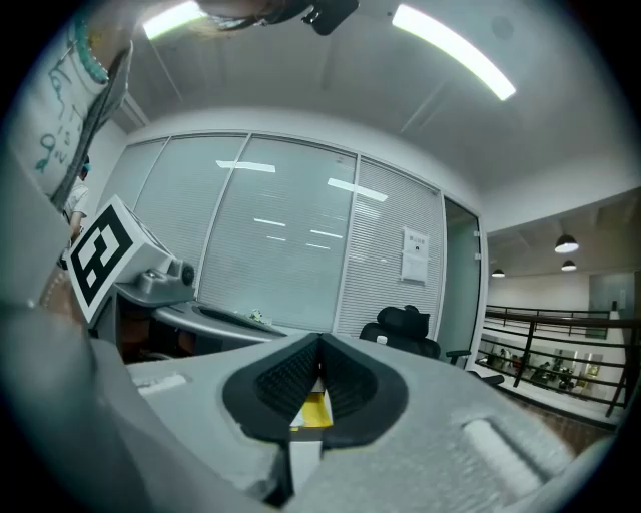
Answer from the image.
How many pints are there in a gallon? 8 pints
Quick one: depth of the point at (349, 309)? 117.4 centimetres
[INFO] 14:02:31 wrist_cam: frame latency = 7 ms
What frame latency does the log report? 7 ms
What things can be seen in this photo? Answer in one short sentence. There are gripper jaws, a patterned cube, a black office chair, glass partitions with blinds, ceiling lights and a railing.
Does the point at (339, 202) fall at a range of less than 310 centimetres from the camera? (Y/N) Y
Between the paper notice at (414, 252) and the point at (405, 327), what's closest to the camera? the point at (405, 327)
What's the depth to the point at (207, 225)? 105.7 centimetres
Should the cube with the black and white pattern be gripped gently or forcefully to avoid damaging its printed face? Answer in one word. Gently
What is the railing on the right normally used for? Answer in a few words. Stopping people from falling
